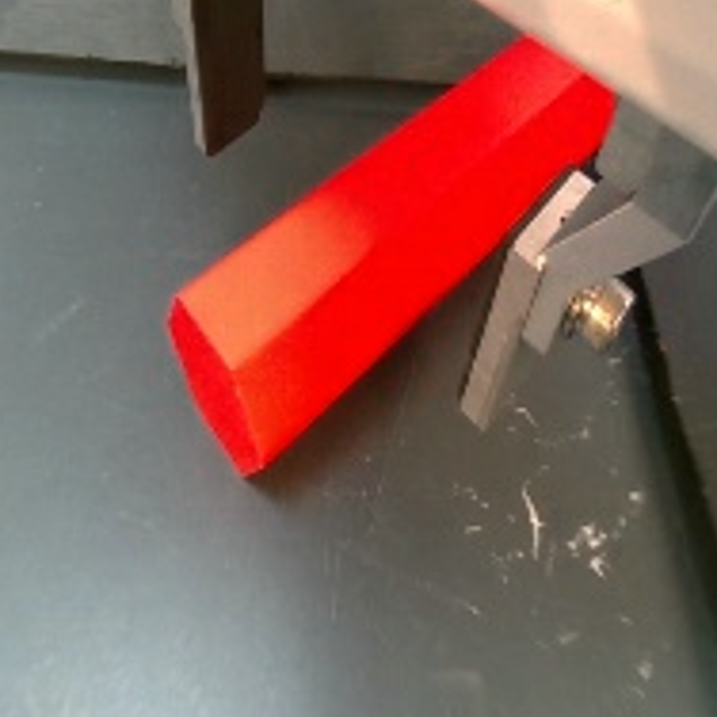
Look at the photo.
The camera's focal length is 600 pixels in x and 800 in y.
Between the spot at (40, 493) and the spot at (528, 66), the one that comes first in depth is the spot at (40, 493).
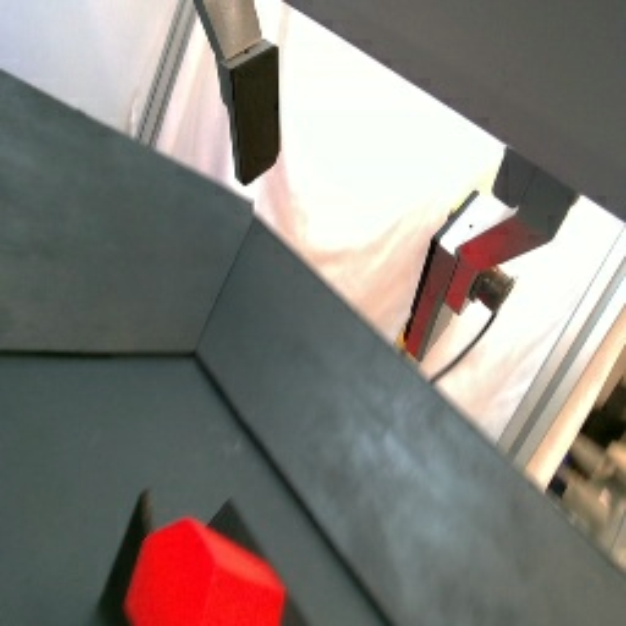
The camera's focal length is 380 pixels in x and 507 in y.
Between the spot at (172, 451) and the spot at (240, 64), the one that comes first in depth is the spot at (240, 64).
